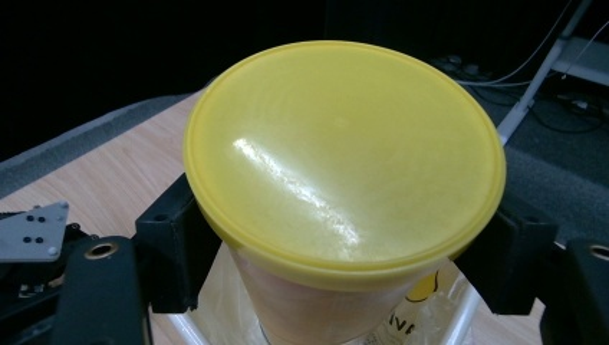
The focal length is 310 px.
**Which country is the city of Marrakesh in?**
Morocco

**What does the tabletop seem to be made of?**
Wood or a wood-look laminate

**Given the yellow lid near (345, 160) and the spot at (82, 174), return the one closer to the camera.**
The yellow lid near (345, 160).

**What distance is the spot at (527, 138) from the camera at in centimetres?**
140.6 centimeters.

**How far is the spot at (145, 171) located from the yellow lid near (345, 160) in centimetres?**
45.4 centimeters.

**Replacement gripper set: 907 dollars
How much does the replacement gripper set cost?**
The replacement gripper set costs 907 dollars.

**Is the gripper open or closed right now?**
The gripper is open, with its black jaws apart on either side of a container.

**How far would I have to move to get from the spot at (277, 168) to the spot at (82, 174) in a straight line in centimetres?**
50.0 centimeters.

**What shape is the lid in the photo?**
The lid is round.

